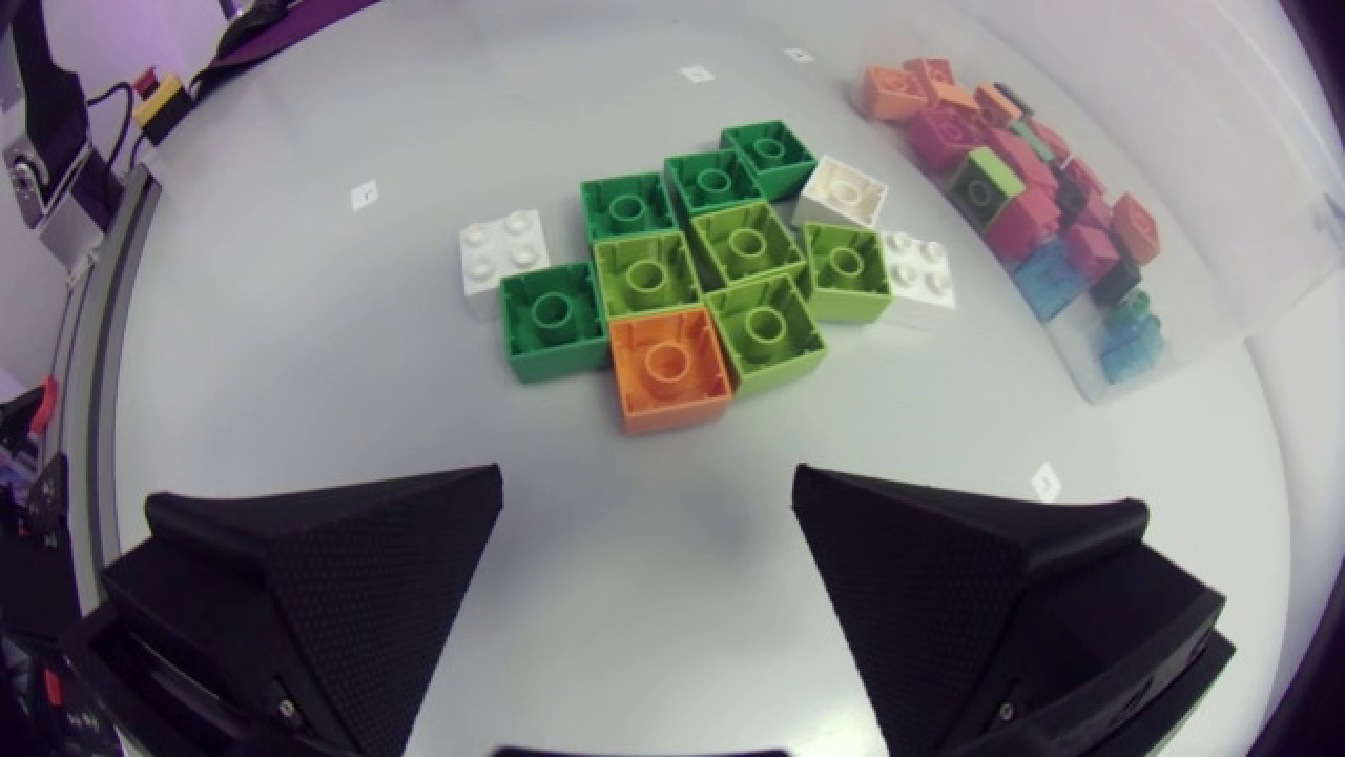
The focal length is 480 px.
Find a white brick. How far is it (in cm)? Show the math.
Pixel: (505, 251)
Edge pixels: (462, 275), (548, 253)
Apparent size = √((548 - 462)² + (275 - 253)²) = 89 px
Real size ≈ 3.1 cm
Depth = focal length × real size / apparent size = 480 × 3.1 / 89 = 16.7 cm
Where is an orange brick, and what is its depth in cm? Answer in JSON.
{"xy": [671, 362], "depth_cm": 14.8}
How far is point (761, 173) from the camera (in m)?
0.18
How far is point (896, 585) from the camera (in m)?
0.06
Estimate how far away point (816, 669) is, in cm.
12.1
